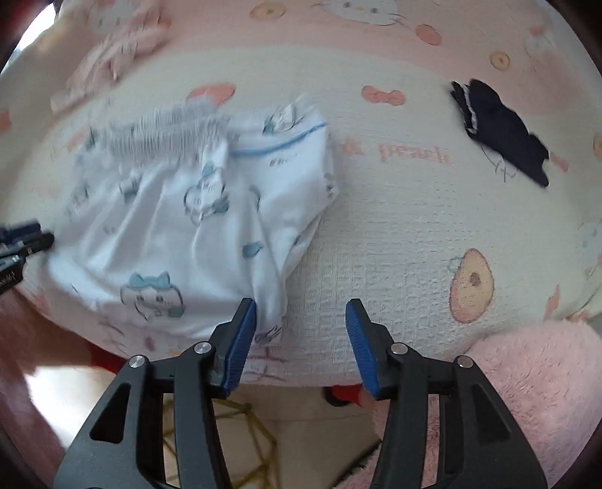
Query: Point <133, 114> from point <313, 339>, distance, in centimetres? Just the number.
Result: 35.3
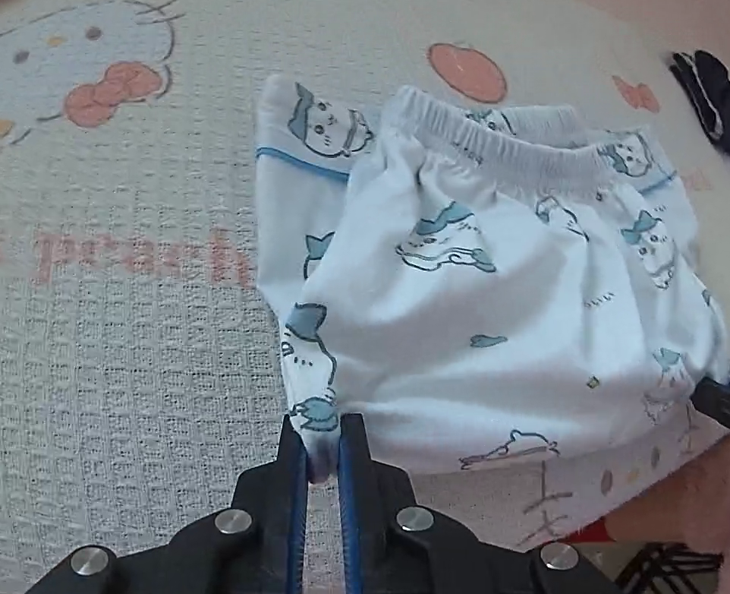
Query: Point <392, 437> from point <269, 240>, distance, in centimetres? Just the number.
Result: 9.6
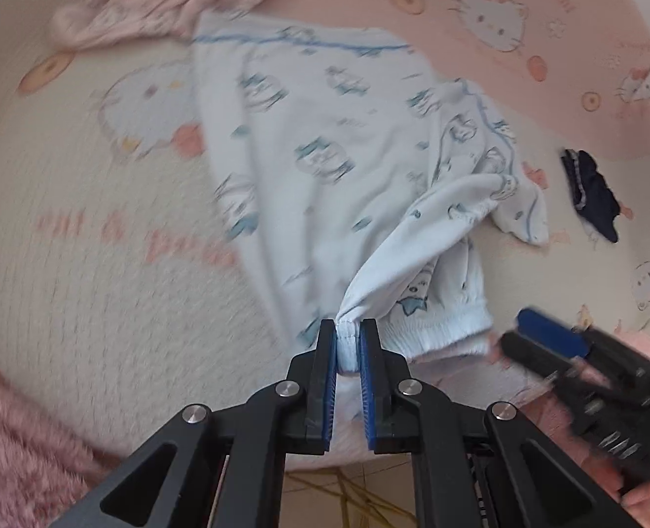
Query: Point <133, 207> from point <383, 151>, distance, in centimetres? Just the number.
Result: 18.8
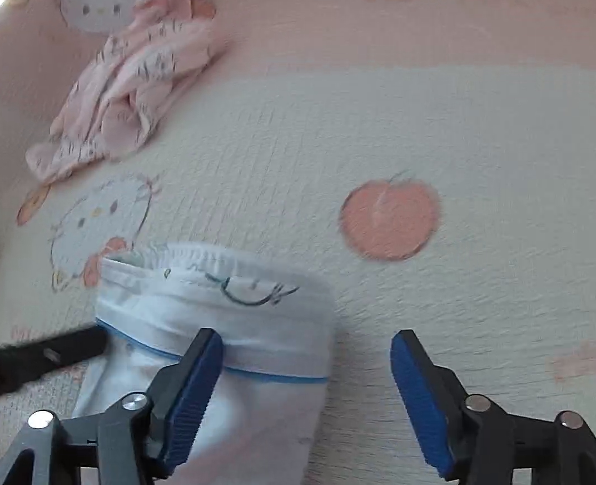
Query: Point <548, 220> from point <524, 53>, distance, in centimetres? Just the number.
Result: 16.8
